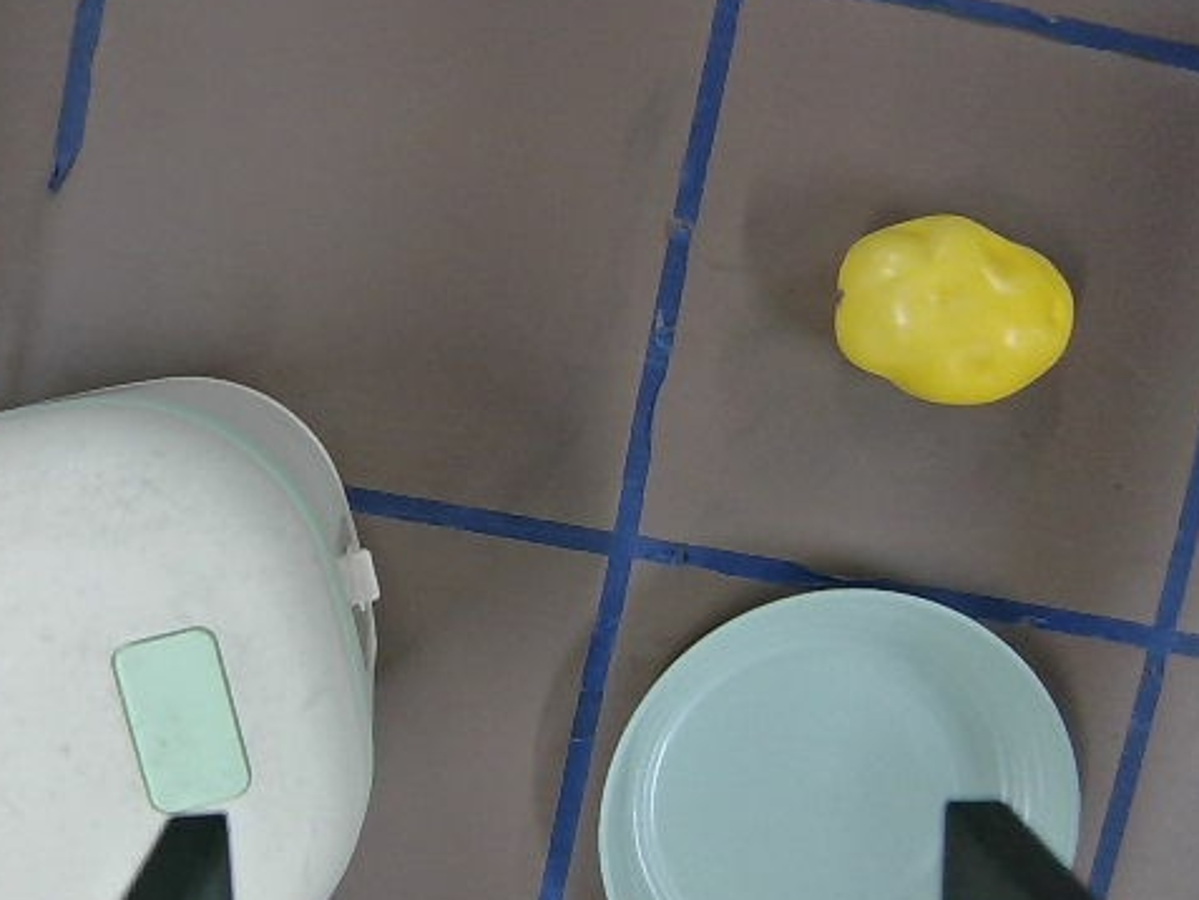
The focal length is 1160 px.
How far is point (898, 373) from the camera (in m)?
0.452
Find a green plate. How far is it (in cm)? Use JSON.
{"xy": [785, 768], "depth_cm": 48.9}
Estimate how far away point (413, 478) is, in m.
0.475
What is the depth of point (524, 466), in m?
0.477
